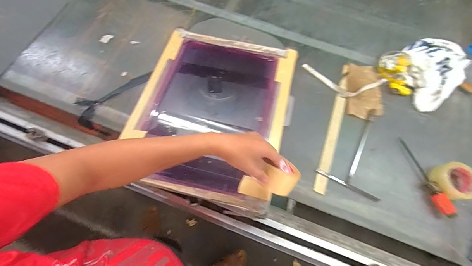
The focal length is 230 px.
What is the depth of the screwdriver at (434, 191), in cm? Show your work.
Edges: (398, 139), (456, 213)
Real span across the line of sight: about 27.7 cm
Span in the image = sqrt((456 - 398)^2 + (213 - 139)^2) = 94 px
Depth = focal length * real span / span in the image = 230 * 27.7 / 94 = 67.8 cm
